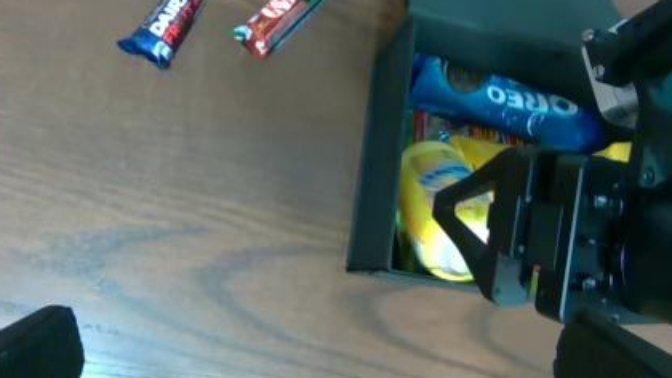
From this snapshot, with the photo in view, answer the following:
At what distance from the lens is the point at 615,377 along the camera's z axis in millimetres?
81

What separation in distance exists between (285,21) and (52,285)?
9.97 inches

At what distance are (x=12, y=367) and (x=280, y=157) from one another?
328 millimetres

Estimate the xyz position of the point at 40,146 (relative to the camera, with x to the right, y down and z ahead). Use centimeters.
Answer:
(-21.0, -3.0, 35.8)

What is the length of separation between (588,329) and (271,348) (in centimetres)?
31.4

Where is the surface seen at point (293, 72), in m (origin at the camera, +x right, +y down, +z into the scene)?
(-0.035, -0.094, 0.413)

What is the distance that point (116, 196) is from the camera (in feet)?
1.199

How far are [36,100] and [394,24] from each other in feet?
0.952

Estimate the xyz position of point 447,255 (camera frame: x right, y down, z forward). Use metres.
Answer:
(0.071, 0.042, 0.340)

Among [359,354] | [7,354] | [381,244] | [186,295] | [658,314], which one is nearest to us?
[7,354]

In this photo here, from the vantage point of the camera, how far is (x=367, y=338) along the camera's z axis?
39.5 centimetres

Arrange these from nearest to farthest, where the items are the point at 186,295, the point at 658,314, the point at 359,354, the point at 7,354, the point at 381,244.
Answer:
the point at 7,354 → the point at 658,314 → the point at 381,244 → the point at 186,295 → the point at 359,354

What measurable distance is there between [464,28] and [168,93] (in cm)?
22.5

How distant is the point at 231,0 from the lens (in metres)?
0.410

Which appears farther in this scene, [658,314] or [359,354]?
[359,354]

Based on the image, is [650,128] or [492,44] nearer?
[650,128]

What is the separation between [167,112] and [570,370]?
346 mm

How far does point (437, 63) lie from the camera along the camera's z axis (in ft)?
1.291

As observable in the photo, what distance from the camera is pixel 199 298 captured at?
369mm

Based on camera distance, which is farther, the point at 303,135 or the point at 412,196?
the point at 303,135

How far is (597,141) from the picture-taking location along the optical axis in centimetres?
42.7

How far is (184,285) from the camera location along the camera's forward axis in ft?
1.208

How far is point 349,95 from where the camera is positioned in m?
0.422
